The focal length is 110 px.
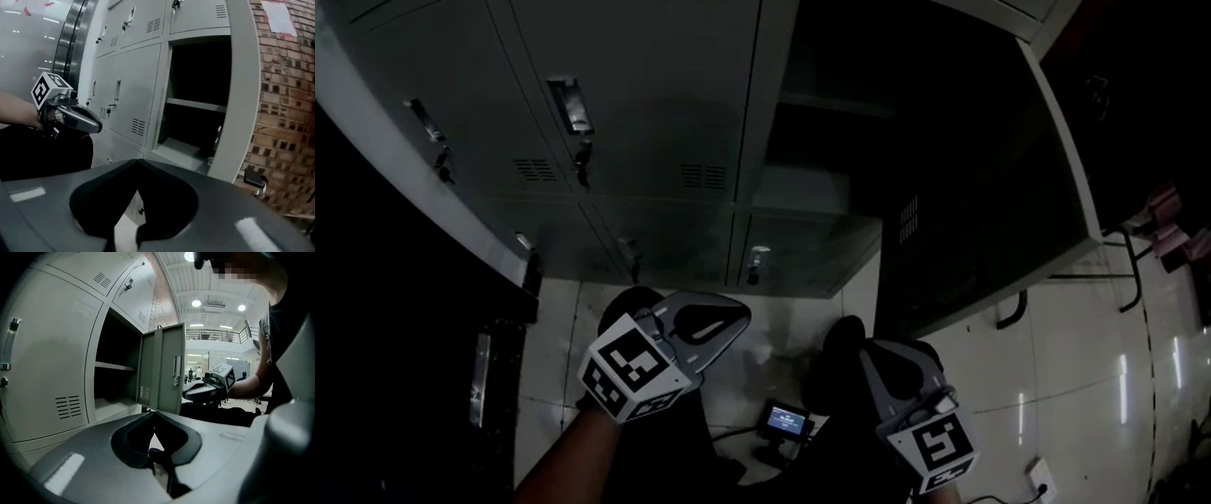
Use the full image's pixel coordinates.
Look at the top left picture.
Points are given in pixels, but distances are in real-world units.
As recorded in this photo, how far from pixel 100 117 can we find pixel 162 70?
46.6cm

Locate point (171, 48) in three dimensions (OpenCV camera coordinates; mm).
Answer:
(67, -303, 357)

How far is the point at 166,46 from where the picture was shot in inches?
13.60

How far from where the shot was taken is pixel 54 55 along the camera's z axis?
46.0cm

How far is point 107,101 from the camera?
0.54 metres

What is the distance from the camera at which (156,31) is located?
0.35 meters

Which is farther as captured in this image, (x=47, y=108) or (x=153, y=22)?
(x=153, y=22)

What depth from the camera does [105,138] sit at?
22.72 inches

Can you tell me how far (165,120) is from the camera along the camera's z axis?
0.45m

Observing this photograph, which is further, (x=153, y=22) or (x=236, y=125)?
(x=153, y=22)

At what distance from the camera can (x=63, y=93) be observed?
184mm

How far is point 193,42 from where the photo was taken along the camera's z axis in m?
0.32

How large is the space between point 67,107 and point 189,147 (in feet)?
1.61

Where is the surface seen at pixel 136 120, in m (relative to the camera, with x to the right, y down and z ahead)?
(-0.087, -0.022, 0.443)

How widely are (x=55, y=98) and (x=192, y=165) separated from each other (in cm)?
44.5

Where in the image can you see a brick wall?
[294,75]

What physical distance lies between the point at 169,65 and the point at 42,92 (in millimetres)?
408
